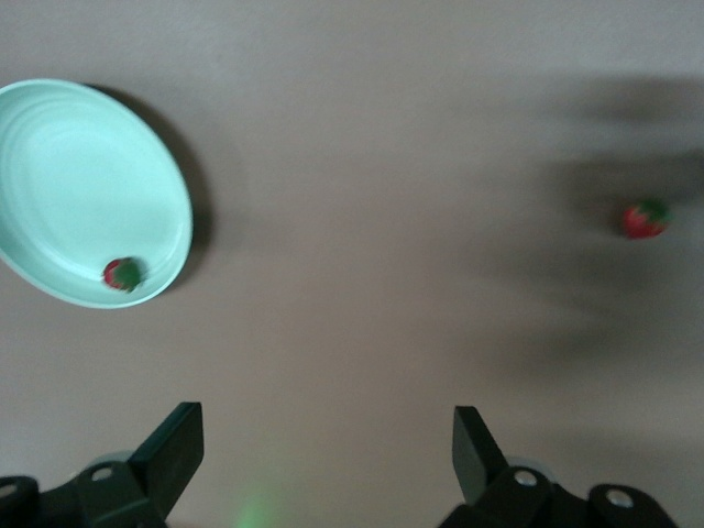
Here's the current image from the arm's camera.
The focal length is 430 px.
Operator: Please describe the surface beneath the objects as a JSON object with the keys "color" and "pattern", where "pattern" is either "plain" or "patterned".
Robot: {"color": "greyish beige", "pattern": "plain"}
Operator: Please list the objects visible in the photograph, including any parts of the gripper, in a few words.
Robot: Two strawberries, a plate, black gripper fingers
Operator: Depth reading at the surface at column 216, row 155? Round it. Reply in plain English.
Robot: It's about 14 inches away.
Operator: I want to know how far the strawberry located at column 646, row 219 is from the camera. Round it. Reply in plain English.
Robot: Maybe 13 inches.
Operator: Estimate how far from the lens the surface at column 384, row 228 is. Round it. Reply in plain English.
Robot: Depth: 15 inches.
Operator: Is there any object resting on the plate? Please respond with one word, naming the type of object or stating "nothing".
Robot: Strawberry
Operator: Depth to the surface at column 164, row 196, please. Round it. Reply in plain English.
Robot: Approximately 15 inches.
